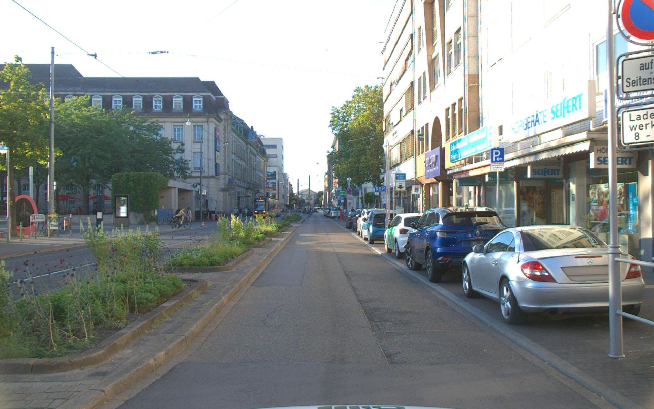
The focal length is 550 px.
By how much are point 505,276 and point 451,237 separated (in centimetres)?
361

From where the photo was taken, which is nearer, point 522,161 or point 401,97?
point 522,161

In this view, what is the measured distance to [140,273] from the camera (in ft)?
28.8

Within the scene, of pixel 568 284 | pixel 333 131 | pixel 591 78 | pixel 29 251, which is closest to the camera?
pixel 568 284

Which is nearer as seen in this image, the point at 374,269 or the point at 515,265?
the point at 515,265

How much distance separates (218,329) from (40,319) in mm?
2148

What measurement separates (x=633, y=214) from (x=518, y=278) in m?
8.54

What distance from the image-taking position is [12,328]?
569cm

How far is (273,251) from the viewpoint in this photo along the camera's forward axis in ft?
65.7

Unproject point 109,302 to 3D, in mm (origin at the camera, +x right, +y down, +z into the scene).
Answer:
(-2671, 1153, 6576)

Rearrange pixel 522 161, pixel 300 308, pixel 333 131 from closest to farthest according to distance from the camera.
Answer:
1. pixel 300 308
2. pixel 522 161
3. pixel 333 131

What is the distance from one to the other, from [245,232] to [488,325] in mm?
14357

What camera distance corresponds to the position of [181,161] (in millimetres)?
76617

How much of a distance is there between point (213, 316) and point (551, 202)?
53.7ft

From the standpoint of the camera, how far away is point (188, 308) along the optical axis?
8.37m

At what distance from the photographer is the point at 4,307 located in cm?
547

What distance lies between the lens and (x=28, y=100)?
3226 centimetres

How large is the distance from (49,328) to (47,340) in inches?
6.5

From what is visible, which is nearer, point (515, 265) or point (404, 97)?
point (515, 265)

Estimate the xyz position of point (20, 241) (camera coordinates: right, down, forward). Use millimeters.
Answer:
(-16500, 2025, 29078)

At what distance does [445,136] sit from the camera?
98.0 feet

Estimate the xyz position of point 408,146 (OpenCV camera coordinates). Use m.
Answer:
(5.69, -3.91, 41.32)

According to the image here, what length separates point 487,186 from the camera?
81.4 feet
